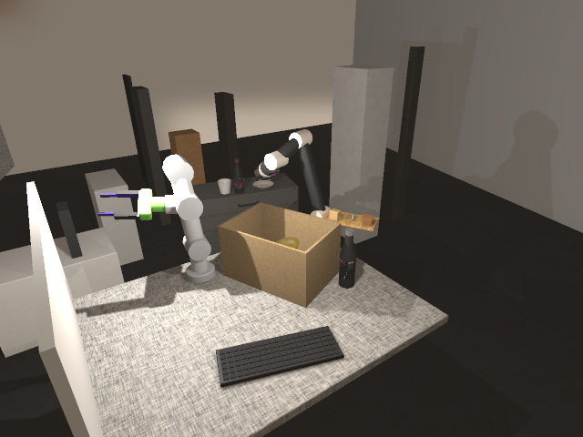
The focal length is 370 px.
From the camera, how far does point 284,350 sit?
3.618 feet

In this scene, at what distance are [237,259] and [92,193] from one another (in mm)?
1736

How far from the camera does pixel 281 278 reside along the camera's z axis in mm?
1310

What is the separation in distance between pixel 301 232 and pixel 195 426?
801mm

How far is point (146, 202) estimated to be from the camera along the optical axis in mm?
1229

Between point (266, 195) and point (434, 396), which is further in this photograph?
point (266, 195)

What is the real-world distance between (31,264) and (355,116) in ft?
7.041

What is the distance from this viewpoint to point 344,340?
3.802 ft

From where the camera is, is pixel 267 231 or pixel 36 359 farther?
pixel 36 359

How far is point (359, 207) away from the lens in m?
2.837

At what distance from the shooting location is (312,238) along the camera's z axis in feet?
4.904

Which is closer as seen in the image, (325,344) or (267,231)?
(325,344)

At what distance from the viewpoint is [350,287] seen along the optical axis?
1.399 metres

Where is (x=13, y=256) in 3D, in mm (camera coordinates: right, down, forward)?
(-1528, 208, 2058)

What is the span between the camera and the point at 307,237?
4.943 feet

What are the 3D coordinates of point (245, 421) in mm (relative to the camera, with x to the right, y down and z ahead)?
(-113, 499, 919)

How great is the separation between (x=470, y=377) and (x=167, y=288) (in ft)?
4.836
